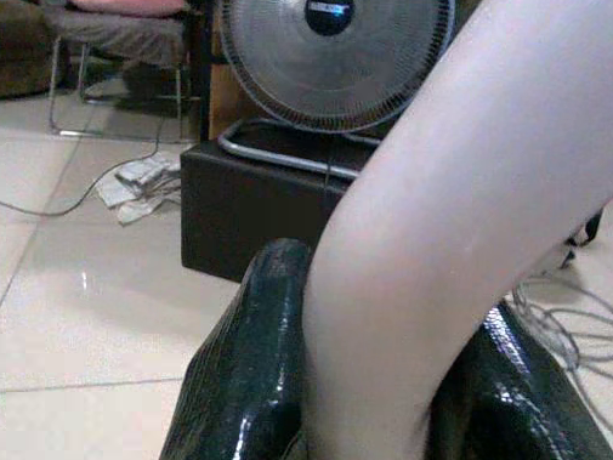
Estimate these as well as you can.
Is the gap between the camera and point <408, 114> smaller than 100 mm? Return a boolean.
true

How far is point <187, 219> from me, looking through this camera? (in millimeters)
1042 mm

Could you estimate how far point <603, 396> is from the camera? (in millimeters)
938 mm

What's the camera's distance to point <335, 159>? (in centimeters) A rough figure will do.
97 cm

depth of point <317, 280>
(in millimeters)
63 mm

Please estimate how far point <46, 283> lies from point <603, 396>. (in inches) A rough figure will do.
44 in

